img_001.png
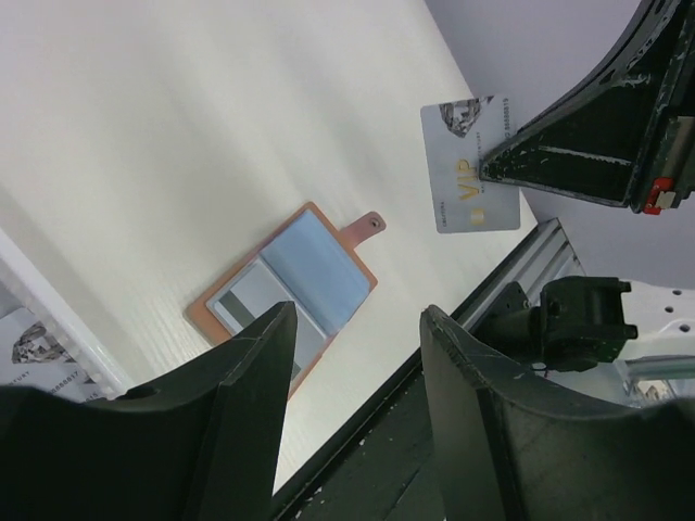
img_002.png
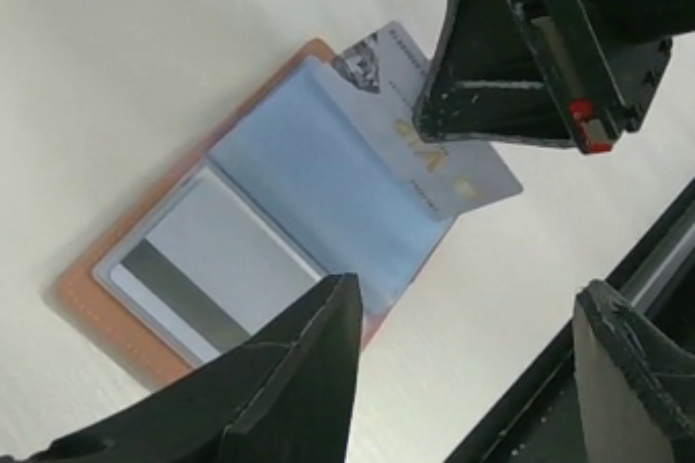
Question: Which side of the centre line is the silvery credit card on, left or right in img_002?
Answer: Right.

